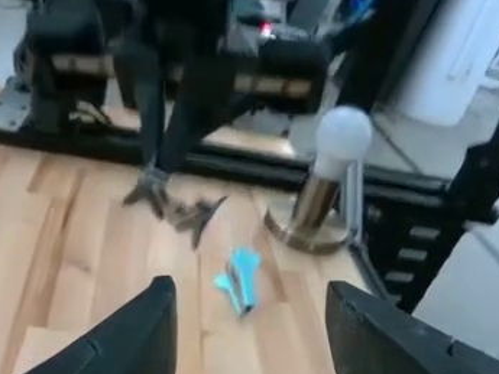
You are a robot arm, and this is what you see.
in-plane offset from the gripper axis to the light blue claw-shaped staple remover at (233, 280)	0.4 inches to the right, 5.9 inches down
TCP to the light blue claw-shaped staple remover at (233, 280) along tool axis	11.8 inches
